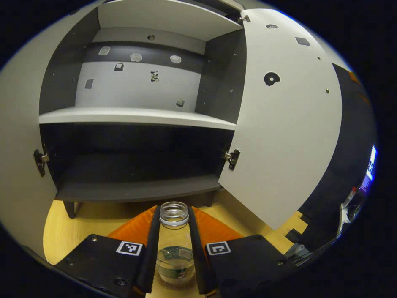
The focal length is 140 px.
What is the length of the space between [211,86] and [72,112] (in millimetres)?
440

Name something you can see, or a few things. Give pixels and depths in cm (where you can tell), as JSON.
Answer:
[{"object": "dark bottom shelf", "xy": [133, 190], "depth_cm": 28.0}, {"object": "round coaster", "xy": [177, 287]}]

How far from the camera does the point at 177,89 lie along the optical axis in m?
0.477

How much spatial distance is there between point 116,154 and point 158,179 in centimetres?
20.4

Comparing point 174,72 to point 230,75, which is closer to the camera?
point 230,75

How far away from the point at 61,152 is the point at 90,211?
0.222m

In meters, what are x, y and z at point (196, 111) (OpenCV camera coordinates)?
(-0.004, -0.178, 0.539)

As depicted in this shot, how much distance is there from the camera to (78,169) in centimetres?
27.1

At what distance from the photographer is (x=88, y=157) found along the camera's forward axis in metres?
0.344

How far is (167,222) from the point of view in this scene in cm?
11.1

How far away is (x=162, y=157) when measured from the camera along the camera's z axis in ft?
1.549

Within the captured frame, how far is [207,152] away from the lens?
469 millimetres

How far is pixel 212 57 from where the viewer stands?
414mm

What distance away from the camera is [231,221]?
40.4 cm

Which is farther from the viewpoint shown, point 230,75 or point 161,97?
point 161,97

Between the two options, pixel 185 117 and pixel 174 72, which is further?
pixel 174 72

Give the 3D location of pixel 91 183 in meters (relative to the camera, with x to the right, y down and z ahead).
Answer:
(-0.259, 0.100, 0.248)

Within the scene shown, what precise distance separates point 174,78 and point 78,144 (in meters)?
0.472
